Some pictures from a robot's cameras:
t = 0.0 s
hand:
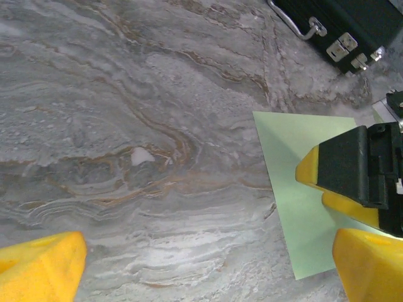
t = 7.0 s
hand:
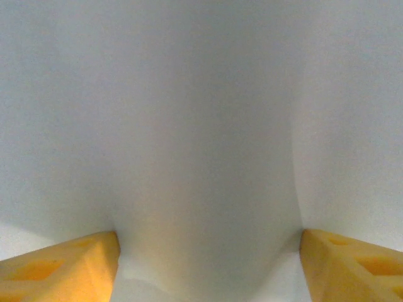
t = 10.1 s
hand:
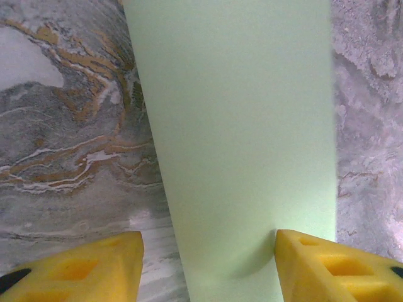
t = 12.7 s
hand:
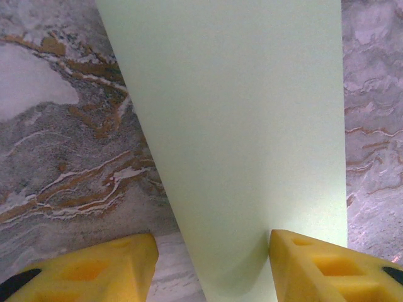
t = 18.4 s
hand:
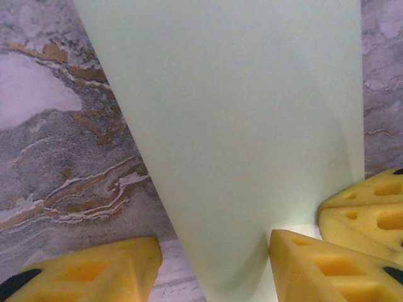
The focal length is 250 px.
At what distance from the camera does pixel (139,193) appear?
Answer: 0.082 m.
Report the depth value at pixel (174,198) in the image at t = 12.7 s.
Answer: It's 0.089 m away.
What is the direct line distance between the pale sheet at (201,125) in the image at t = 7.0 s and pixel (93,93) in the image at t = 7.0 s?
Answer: About 0.033 m.
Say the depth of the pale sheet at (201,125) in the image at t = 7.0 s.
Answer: It's about 0.077 m away.
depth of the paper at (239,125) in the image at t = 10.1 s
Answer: Around 0.082 m.
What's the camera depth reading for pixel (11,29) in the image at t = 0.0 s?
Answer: Estimated at 0.235 m.
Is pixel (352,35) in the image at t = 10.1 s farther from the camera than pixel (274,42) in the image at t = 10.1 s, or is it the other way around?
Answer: I'd go with pixel (352,35) in the image at t = 10.1 s.
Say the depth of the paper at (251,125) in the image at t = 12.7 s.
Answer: About 0.090 m.
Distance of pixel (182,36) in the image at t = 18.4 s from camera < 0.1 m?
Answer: Yes.
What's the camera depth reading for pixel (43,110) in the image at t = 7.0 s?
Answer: Estimated at 0.075 m.
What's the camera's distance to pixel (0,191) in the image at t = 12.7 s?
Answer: Pixel (0,191) in the image at t = 12.7 s sits about 0.068 m away.
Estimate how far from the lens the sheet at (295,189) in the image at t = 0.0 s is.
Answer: Somewhere near 0.294 m.
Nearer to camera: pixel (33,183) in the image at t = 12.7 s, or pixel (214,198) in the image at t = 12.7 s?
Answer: Pixel (33,183) in the image at t = 12.7 s is the nearer one.
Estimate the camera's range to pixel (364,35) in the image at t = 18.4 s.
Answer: About 0.093 m from the camera.
